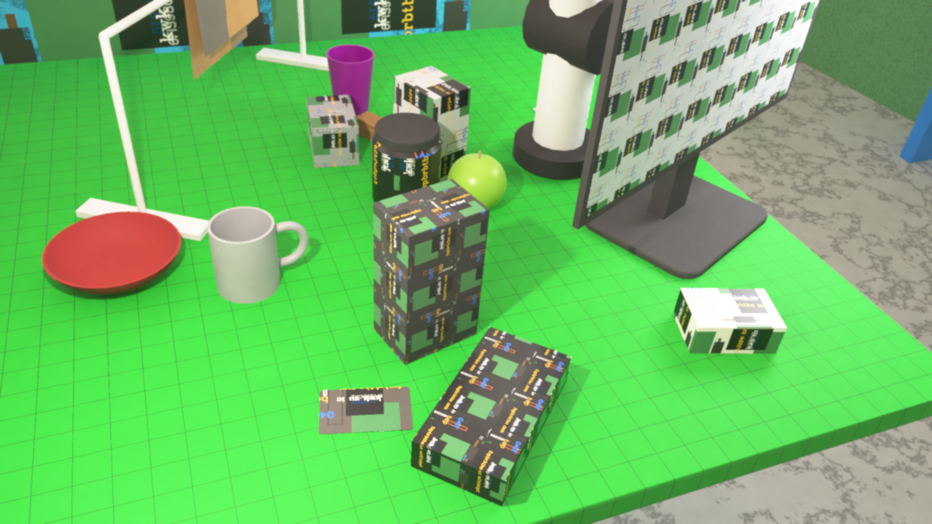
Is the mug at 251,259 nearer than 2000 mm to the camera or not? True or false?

True.

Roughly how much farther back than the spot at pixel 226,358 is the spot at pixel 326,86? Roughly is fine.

~500 mm.

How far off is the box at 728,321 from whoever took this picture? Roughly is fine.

~809 mm.

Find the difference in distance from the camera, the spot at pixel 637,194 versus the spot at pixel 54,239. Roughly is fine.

~205 mm.

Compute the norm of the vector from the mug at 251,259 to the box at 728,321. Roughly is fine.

~501 mm.

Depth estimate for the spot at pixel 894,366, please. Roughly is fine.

~828 mm.

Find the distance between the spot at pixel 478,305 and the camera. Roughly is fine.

~794 mm.

